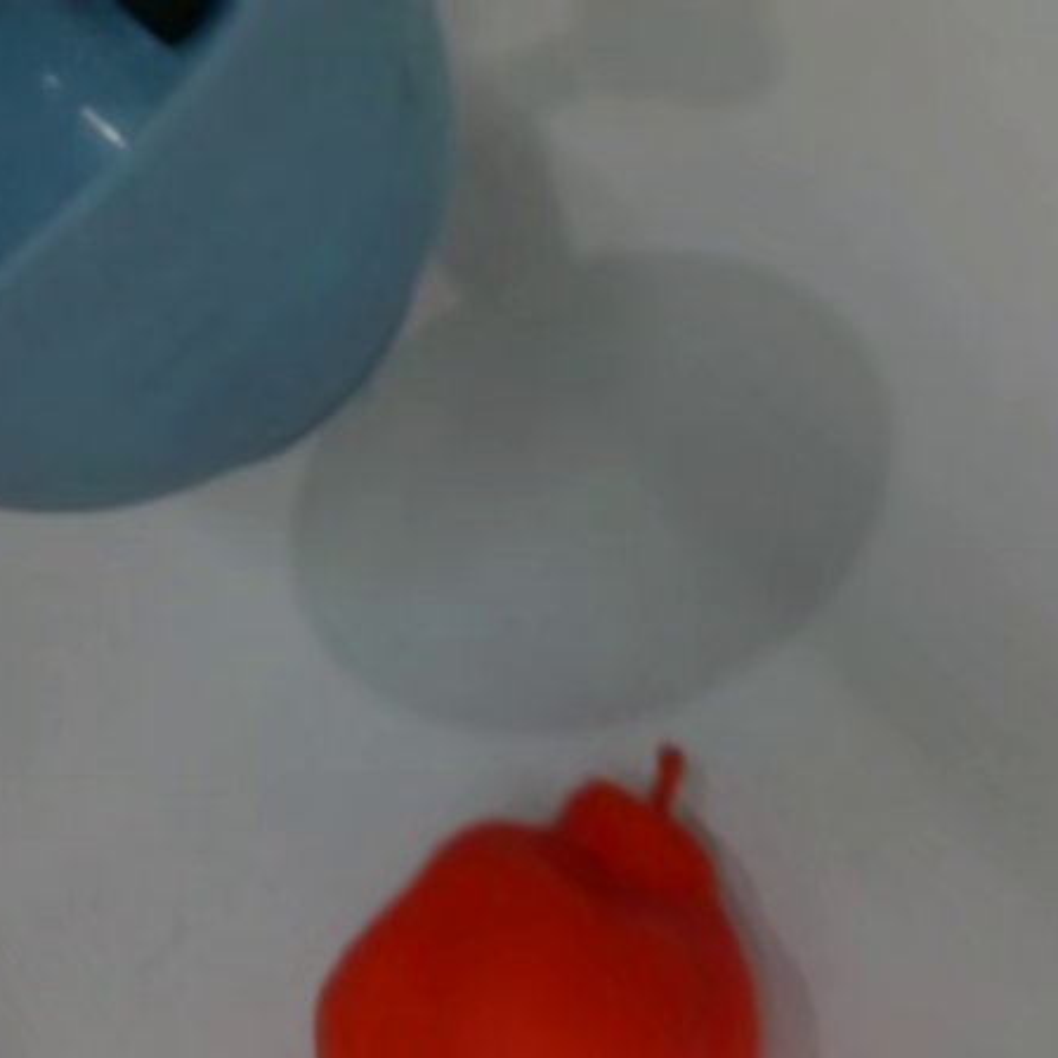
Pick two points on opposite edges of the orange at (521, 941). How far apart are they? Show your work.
True size ≈ 7.4 cm
Endpoints: (357, 941), (740, 941)
Size in the image = 740 - 357 = 383 px
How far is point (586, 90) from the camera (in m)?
0.441
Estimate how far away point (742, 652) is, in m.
0.326
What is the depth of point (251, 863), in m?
0.329
